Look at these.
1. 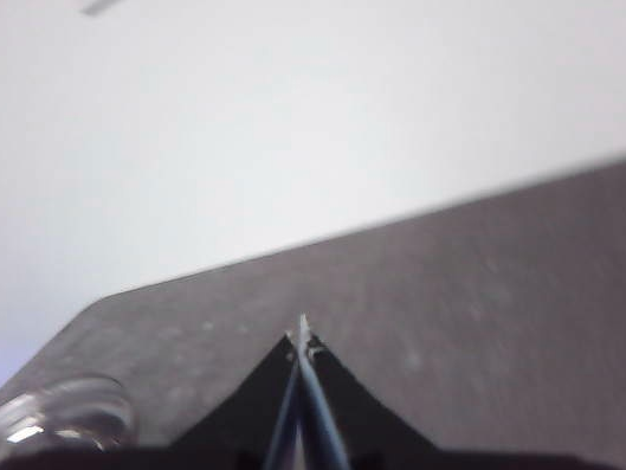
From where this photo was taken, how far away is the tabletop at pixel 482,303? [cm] approximately 57.8 cm
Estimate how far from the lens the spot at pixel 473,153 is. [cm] approximately 78.3 cm
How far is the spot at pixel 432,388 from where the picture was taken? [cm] approximately 49.8 cm
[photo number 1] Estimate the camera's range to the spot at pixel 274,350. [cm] approximately 11.7 cm
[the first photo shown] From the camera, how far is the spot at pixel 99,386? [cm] approximately 46.5 cm
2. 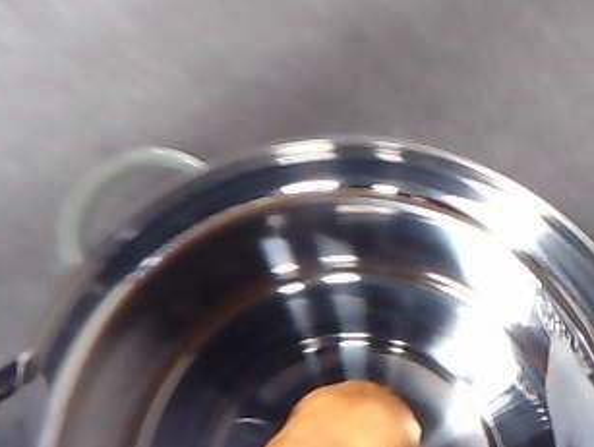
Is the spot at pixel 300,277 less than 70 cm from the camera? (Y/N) Y
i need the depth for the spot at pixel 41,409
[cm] approximately 11.2 cm
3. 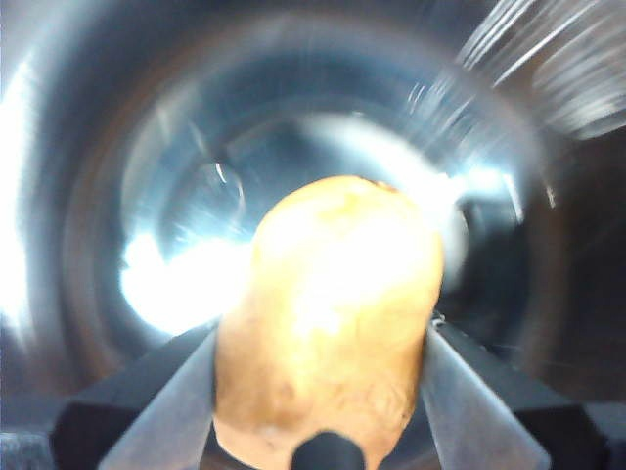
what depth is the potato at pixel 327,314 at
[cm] approximately 9.6 cm
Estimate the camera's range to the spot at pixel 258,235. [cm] approximately 10.9 cm
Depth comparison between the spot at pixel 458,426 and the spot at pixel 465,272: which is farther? the spot at pixel 465,272
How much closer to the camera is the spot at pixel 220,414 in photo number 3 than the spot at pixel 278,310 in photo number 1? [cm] 65.0 cm
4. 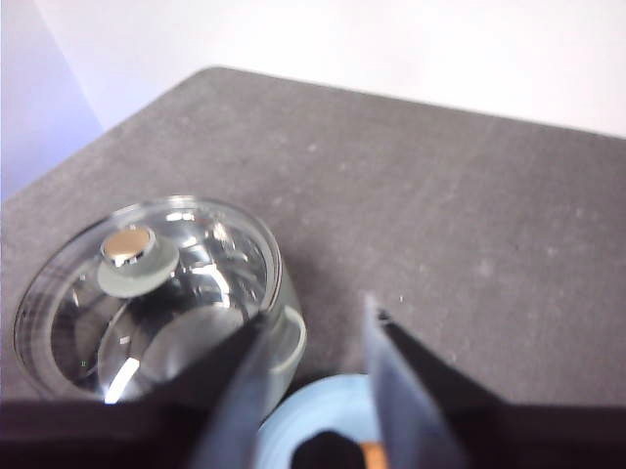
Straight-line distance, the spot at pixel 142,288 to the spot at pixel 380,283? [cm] approximately 28.8 cm
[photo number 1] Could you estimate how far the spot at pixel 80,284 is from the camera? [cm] approximately 114.6 cm
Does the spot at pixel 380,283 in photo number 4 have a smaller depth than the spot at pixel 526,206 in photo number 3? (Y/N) N
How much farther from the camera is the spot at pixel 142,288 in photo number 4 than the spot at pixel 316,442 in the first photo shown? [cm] 26.9 cm
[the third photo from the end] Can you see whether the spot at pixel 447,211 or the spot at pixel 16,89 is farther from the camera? the spot at pixel 16,89
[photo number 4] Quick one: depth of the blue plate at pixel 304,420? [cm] approximately 43.2 cm
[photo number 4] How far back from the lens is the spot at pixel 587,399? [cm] approximately 42.1 cm
